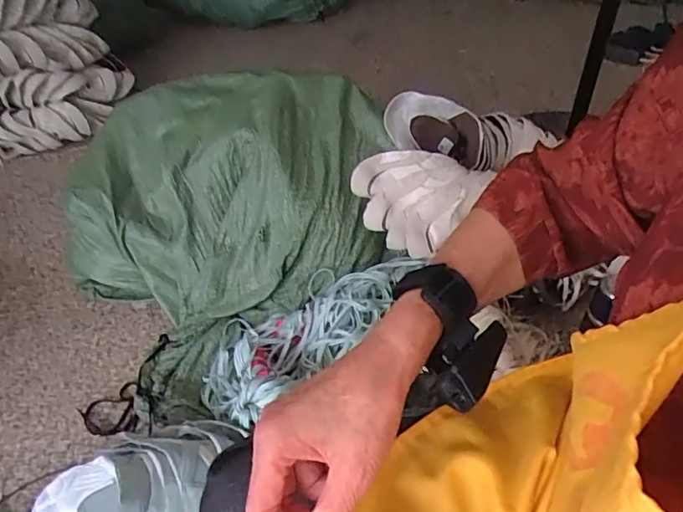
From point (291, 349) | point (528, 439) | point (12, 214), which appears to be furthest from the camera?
point (12, 214)

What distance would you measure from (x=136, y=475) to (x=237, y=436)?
0.474 ft

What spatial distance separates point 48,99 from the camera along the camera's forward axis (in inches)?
54.60

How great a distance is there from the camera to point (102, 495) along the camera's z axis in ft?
2.331

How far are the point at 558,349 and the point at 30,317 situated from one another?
41.59 inches

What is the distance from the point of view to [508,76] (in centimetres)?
150.4

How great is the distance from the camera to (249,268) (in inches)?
36.56

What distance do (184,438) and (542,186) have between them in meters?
0.611

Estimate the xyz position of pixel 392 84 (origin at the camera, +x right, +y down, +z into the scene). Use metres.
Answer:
(0.158, -0.527, 1.538)

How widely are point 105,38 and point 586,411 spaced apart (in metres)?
1.595

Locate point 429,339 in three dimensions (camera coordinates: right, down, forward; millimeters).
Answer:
(55, 52, 311)

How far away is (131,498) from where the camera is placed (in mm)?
620

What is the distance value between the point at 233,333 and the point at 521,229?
2.224 ft

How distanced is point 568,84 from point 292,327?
1.272m

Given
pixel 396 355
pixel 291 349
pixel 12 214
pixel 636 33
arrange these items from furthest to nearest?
pixel 12 214 → pixel 636 33 → pixel 291 349 → pixel 396 355

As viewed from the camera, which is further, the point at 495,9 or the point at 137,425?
the point at 495,9

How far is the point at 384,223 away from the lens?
33.21 inches

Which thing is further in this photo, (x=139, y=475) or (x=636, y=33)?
(x=636, y=33)

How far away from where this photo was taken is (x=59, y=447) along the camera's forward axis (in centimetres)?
85.2

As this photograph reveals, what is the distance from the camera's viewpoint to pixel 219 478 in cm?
37.6

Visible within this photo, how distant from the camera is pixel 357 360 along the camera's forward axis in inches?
11.87

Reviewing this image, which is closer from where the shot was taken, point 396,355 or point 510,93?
point 396,355

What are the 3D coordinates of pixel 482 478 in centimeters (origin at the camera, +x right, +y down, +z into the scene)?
(9.4, 14.9, 33.5)
